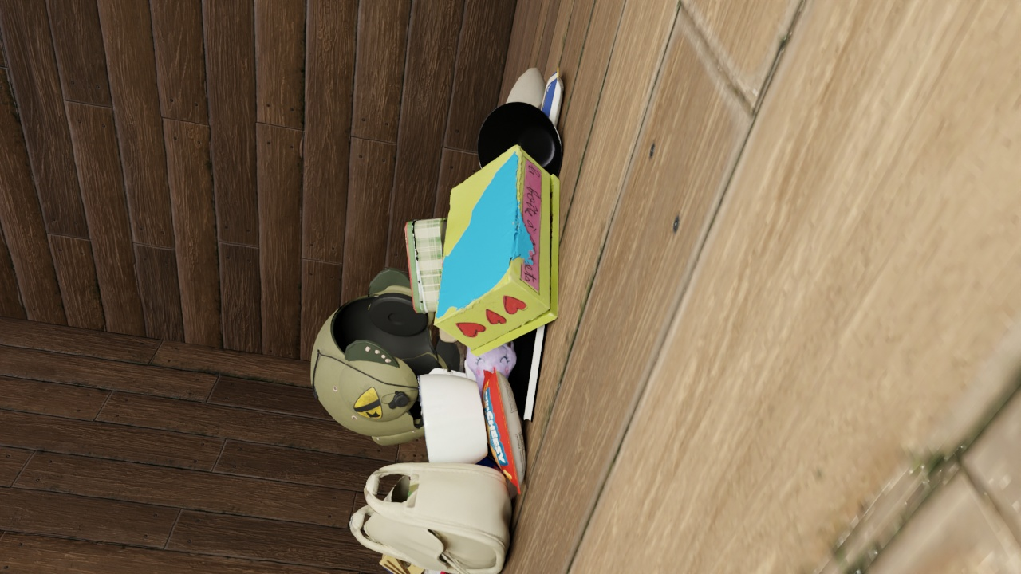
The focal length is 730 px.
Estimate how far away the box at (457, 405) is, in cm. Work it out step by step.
Edges: (453, 371), (453, 451)
Real span ≈ 10.8 cm
Span in the image = 451 - 371 = 80 px
Distance from the camera = focal length * real span / span in the image = 730 * 10.8 / 80 = 98.6 cm
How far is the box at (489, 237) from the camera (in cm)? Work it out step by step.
Edges: (515, 145), (491, 349)
Real span ≈ 23.4 cm
Span in the image = sqrt((515 - 491)^2 + (349 - 145)^2) = 205 px
Distance from the camera = focal length * real span / span in the image = 730 * 23.4 / 205 = 83.3 cm
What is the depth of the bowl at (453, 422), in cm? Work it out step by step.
Edges: (444, 369), (456, 463)
Real span ≈ 10.6 cm
Span in the image = sqrt((456 - 444)^2 + (463 - 369)^2) = 95 px
Distance from the camera = focal length * real span / span in the image = 730 * 10.6 / 95 = 81.5 cm
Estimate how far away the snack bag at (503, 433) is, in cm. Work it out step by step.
Edges: (495, 371), (514, 496)
Real span ≈ 14.2 cm
Span in the image = sqrt((514 - 495)^2 + (496 - 371)^2) = 126 px
Distance from the camera = focal length * real span / span in the image = 730 * 14.2 / 126 = 82.3 cm
